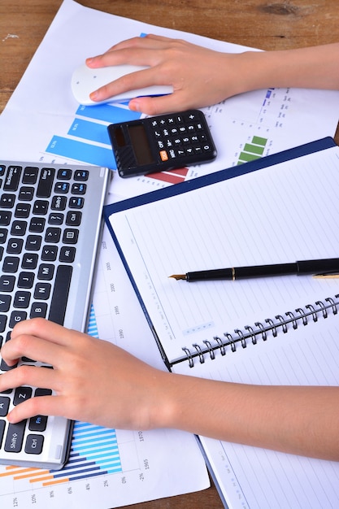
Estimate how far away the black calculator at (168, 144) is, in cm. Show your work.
Edges: (113, 153), (211, 134)
True size ≈ 13.4 cm
Size in the image = sqrt((211 - 113)^2 + (153 - 134)^2) = 100 px
Focal length ≈ 560 px
Distance = focal length * true size / size in the image = 560 * 13.4 / 100 = 75.0 cm
